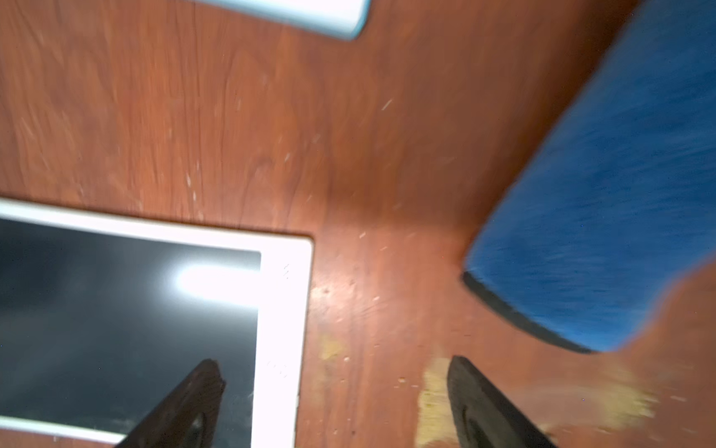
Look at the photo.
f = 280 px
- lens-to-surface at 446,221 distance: 15 cm.
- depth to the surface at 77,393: 17 cm.
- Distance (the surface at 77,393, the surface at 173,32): 21 cm.
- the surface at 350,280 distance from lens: 16 cm.
